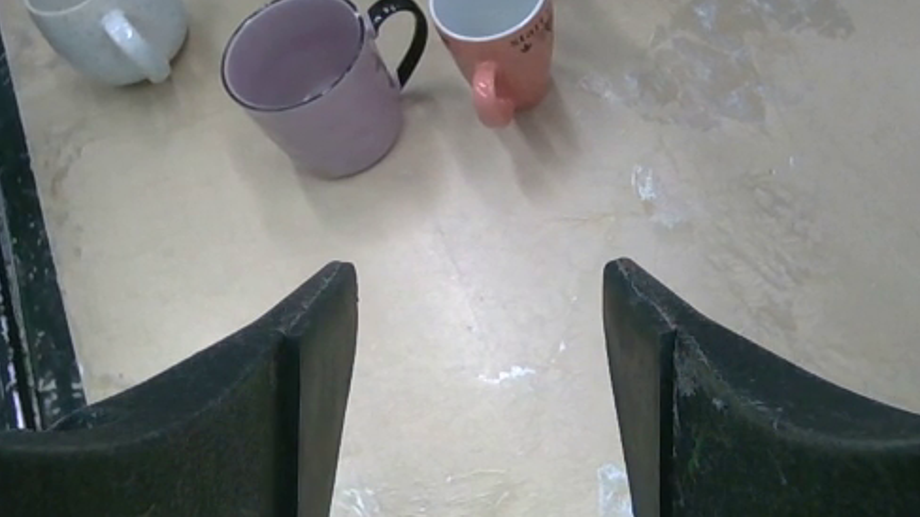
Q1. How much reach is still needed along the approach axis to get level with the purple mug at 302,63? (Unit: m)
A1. 0.286 m

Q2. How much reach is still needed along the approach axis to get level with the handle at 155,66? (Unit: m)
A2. 0.308 m

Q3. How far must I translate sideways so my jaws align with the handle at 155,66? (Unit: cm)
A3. 22.6 cm to the left

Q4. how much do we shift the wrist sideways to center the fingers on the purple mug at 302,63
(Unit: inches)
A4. 4.6 in to the left

